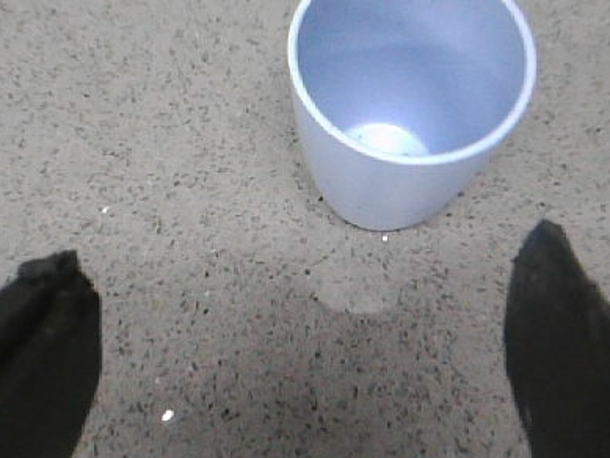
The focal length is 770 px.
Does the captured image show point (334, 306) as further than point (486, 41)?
Yes

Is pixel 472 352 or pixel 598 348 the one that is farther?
pixel 472 352

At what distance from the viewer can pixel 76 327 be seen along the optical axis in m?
0.104

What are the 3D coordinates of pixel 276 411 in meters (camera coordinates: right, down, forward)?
(-0.011, 0.069, 0.306)

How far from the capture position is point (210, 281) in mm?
322

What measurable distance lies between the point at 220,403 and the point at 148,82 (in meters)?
0.147

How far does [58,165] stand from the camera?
338mm

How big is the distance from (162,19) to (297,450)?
0.204 metres

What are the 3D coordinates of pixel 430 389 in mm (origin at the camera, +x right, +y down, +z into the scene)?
(49, 62, 309)

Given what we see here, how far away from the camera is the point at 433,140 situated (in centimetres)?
33.1

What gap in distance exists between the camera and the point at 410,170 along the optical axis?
22.8cm

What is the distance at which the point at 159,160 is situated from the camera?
339 millimetres

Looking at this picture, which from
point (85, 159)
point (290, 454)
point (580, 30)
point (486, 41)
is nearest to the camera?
point (486, 41)

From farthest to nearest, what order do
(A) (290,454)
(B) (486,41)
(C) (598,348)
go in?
1. (A) (290,454)
2. (B) (486,41)
3. (C) (598,348)

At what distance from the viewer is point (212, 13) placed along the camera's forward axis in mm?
364

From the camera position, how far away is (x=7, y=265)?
12.75 inches

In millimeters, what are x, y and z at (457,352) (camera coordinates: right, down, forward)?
(61, 49, 313)

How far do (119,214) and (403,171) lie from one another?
0.488 ft

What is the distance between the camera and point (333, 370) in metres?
0.311

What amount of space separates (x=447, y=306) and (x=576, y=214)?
0.233ft

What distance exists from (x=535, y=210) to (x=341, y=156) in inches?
5.11

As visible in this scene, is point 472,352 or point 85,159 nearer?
point 472,352

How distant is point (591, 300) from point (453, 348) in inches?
8.85
